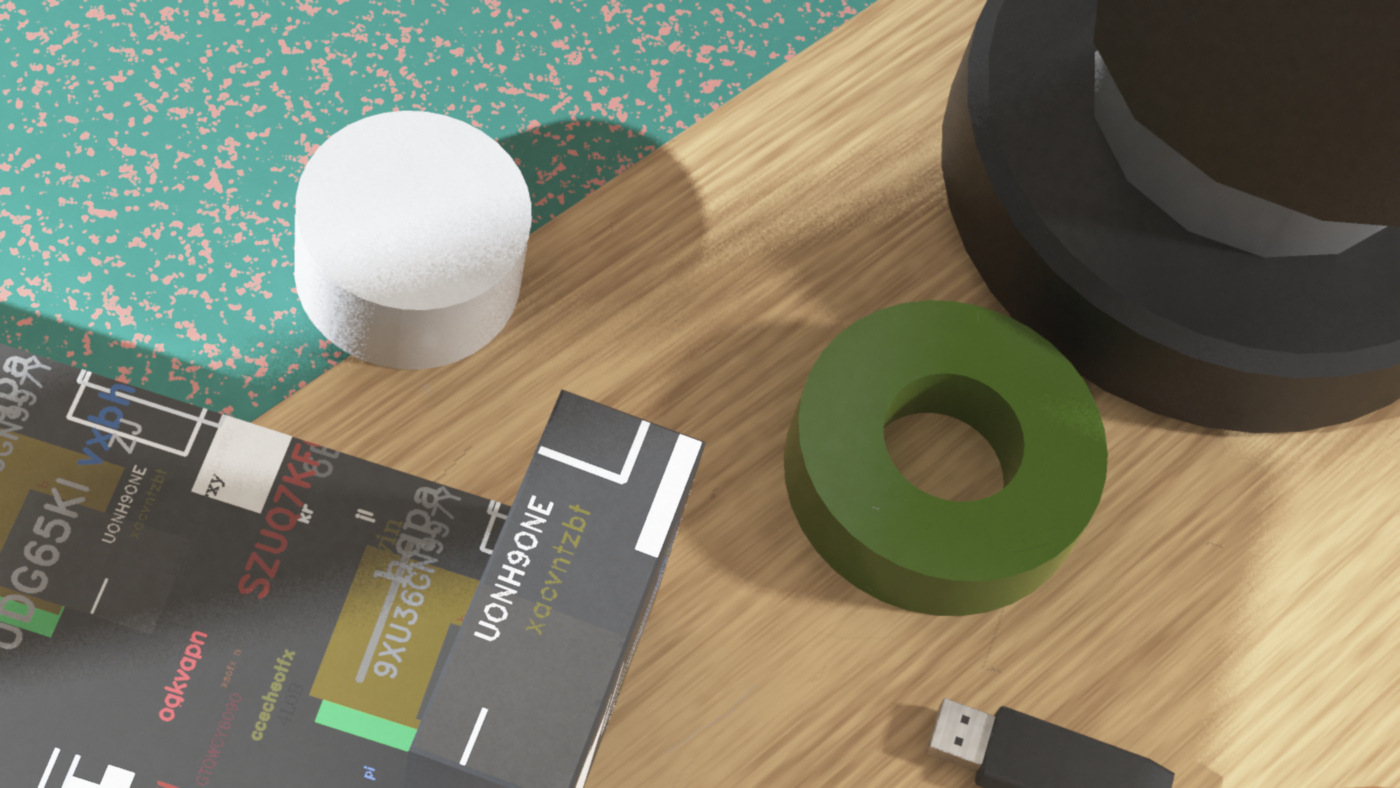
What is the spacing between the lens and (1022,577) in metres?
0.565

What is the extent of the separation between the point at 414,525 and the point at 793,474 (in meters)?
0.088

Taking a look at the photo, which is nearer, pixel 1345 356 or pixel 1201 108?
pixel 1201 108

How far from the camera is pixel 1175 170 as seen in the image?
1.908 feet

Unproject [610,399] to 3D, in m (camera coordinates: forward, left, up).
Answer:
(0.589, 0.020, -0.001)

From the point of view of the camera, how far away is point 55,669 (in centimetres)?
51.7

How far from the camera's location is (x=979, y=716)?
558 millimetres

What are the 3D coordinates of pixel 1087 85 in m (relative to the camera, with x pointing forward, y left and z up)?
(0.607, -0.091, 0.072)

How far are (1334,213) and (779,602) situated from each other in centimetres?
14.5

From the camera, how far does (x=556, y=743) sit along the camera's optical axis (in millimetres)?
465

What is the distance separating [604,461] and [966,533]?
0.106 meters

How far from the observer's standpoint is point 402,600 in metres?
0.534

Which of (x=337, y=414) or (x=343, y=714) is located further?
(x=337, y=414)

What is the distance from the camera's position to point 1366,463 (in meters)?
0.610

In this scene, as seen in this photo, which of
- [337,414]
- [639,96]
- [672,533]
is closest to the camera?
[672,533]

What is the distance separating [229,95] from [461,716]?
0.208 meters

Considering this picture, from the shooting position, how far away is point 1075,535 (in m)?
0.568

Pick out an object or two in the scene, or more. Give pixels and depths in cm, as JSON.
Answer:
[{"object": "cap", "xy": [410, 239], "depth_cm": 57.0}]
